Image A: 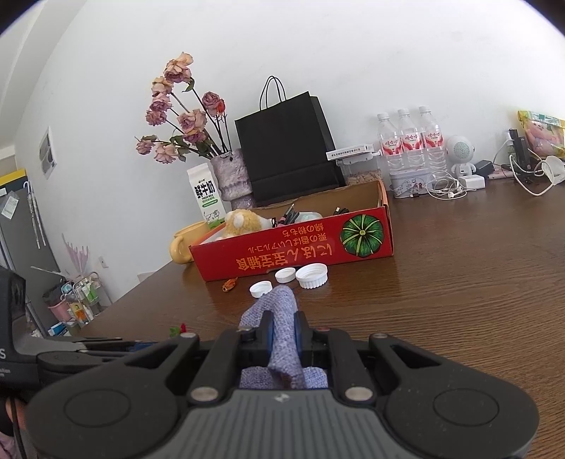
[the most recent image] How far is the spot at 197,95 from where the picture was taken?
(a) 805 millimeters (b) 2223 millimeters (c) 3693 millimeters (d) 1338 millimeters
a
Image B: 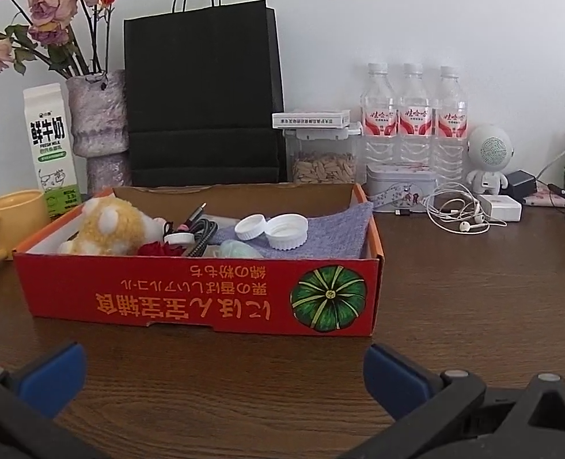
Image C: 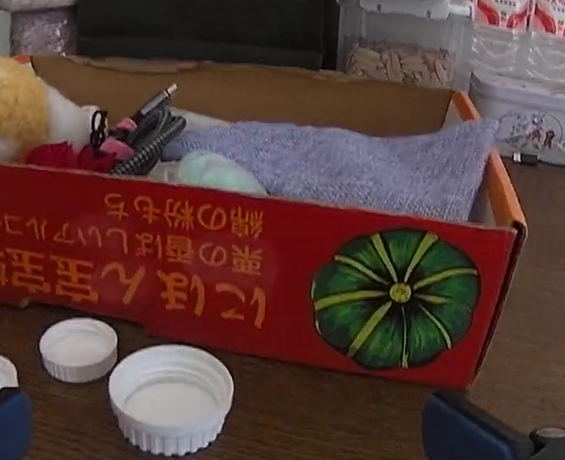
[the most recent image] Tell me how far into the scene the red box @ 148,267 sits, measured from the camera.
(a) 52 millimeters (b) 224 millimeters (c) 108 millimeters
b
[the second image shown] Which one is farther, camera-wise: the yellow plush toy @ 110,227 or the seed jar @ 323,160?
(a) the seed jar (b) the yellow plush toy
a
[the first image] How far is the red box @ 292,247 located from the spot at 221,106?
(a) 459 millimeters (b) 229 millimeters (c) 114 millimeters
a
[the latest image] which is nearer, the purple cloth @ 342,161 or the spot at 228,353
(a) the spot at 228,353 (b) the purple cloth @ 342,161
a
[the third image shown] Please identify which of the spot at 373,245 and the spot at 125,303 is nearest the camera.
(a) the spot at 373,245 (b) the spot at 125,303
a
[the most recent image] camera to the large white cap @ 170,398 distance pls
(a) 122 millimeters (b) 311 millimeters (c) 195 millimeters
c
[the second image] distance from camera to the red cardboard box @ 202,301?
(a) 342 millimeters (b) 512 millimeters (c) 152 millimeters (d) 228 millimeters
a
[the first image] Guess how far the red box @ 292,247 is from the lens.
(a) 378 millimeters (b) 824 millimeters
a
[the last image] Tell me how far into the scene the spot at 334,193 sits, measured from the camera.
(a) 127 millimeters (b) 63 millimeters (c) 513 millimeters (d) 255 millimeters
d
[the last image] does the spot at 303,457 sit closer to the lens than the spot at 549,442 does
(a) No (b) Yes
a
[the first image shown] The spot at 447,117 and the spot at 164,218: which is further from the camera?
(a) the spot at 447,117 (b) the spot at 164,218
b
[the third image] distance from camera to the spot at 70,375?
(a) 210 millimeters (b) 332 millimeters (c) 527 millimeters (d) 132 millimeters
a
